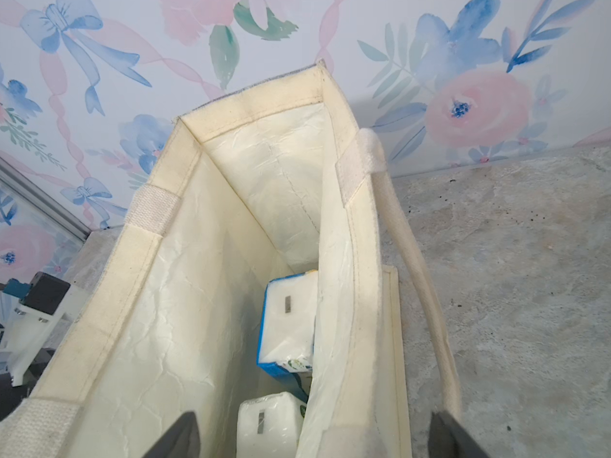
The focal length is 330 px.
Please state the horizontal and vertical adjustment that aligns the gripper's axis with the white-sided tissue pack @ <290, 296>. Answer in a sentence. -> Shift 3.4 cm to the left and 11.0 cm down.
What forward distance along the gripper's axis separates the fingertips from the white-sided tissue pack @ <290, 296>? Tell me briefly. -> 22.1 cm.
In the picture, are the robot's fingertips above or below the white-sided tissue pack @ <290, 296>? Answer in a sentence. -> In the picture, the robot's fingertips are below the white-sided tissue pack @ <290, 296>.
